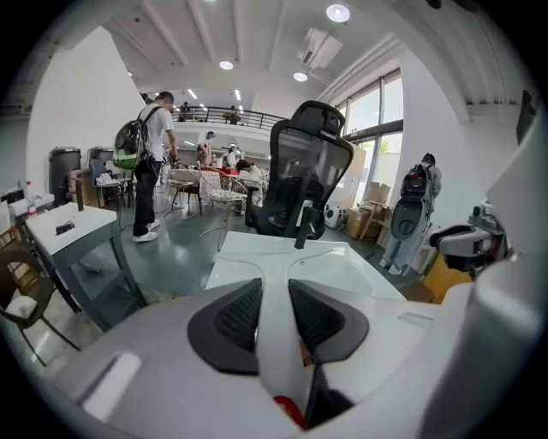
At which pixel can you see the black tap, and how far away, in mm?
(300, 235), 510 mm

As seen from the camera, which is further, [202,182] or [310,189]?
[202,182]

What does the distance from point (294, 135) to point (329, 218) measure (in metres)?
2.21

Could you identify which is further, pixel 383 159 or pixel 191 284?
pixel 383 159

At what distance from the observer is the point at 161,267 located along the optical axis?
801 millimetres

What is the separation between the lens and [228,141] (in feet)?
17.11

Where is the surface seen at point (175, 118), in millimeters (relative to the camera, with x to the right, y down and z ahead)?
(-4440, -4485, 4107)

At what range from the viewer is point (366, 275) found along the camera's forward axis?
16.03 inches

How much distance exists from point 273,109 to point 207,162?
13.926ft

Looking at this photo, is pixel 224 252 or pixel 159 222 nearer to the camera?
pixel 224 252

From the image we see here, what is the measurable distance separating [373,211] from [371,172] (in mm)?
1592

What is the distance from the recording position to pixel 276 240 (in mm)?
552

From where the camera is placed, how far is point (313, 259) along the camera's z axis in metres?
0.48

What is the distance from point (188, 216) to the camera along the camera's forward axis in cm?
175.4

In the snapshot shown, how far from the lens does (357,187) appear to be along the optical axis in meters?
2.90

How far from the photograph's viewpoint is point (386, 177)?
2.35 meters

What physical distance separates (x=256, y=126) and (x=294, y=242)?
6240mm

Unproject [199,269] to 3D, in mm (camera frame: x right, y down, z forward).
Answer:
(-575, 404, 893)
